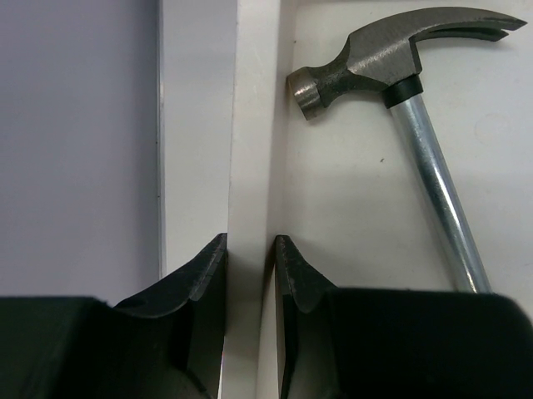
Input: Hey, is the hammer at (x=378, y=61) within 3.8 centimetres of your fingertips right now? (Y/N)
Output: N
